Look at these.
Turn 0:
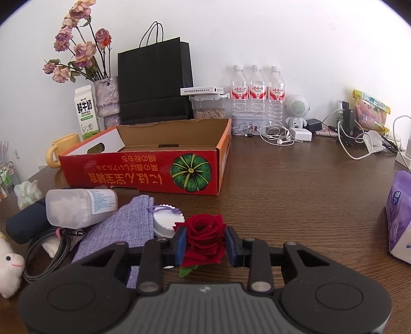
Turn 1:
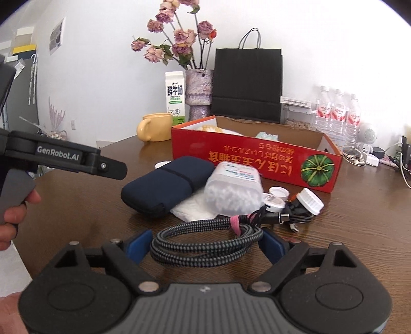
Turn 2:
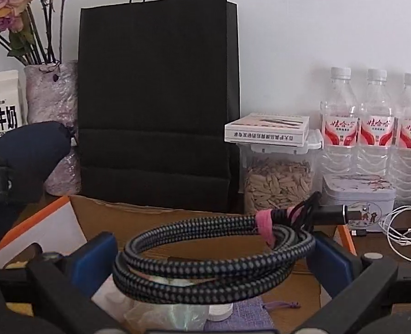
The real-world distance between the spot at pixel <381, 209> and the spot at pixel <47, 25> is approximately 22.8 inches.
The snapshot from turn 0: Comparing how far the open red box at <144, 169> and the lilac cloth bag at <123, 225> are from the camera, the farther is the open red box.
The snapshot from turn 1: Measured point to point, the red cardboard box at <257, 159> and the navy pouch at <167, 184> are 6.6 inches apart.
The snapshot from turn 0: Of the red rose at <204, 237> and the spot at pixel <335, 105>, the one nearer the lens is the red rose at <204, 237>.
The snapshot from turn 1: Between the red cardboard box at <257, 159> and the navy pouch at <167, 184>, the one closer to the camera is the navy pouch.
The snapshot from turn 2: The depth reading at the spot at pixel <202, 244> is 15.0 inches.
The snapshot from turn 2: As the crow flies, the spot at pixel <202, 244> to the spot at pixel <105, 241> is 10.5 inches.
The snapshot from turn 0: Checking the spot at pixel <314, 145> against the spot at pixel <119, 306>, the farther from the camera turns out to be the spot at pixel <314, 145>.
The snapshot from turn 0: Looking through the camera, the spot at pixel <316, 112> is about 23.2 inches away.
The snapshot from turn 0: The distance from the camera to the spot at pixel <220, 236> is 5.4 inches.
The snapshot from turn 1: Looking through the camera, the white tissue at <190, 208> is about 9.0 inches away.
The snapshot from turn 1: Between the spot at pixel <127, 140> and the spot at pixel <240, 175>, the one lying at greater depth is the spot at pixel <127, 140>.
